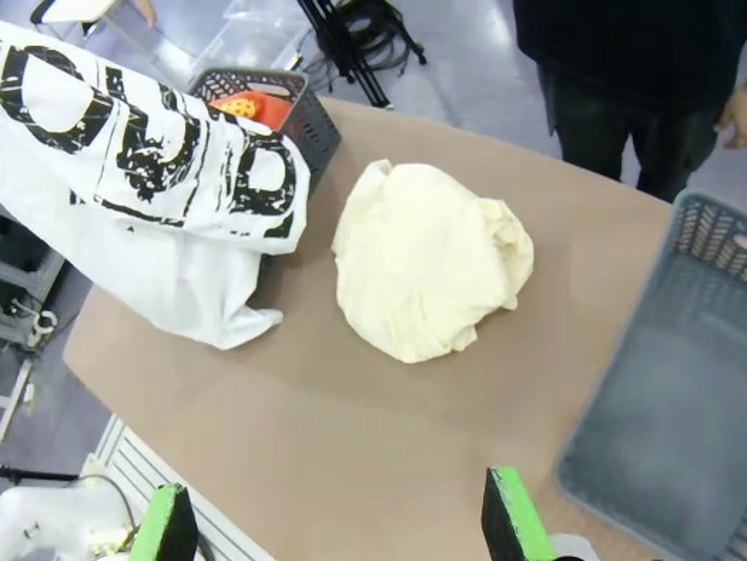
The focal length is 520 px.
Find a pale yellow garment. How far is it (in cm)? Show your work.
Location: (434, 256)
Opposite edges: (382, 350), (464, 189)
Size in the image = sqrt((464 - 382)**2 + (350 - 189)**2) = 181 px
Actual size ~ 20.5 cm
Distance = focal length * actual size / size in the image = 520 * 20.5 / 181 = 58.9 cm
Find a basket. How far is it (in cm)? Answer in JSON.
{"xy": [690, 450], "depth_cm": 44.9}
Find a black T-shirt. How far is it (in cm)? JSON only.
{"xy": [665, 56], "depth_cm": 49.1}
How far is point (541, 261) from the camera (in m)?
0.556
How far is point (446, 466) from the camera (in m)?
0.552
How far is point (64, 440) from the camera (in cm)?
204.8
